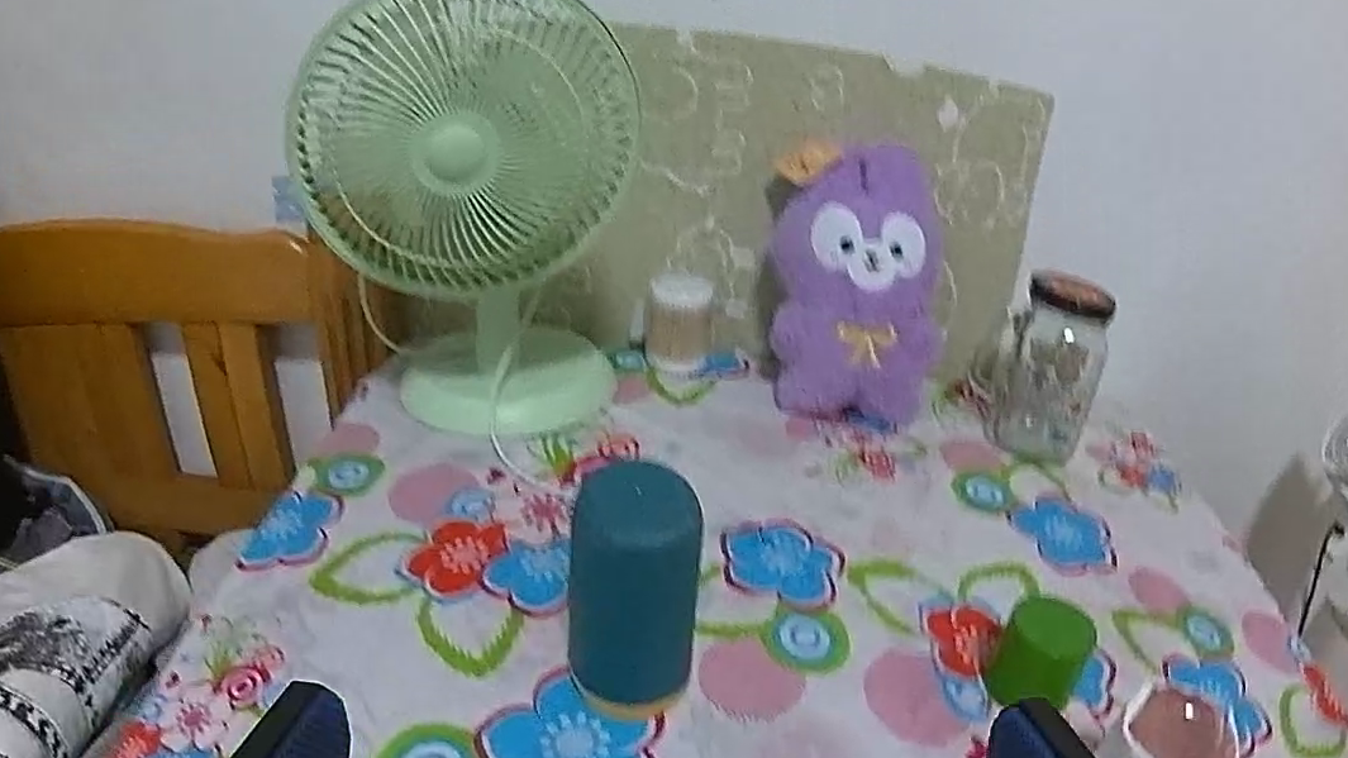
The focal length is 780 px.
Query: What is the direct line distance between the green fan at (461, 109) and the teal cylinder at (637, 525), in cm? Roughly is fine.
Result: Roughly 26cm in a straight line.
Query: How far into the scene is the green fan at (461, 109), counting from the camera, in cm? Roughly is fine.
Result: Close to 39cm.
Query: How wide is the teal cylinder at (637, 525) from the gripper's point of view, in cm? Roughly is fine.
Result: 5cm or so.
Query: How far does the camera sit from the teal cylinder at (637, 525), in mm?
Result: Approximately 304mm.
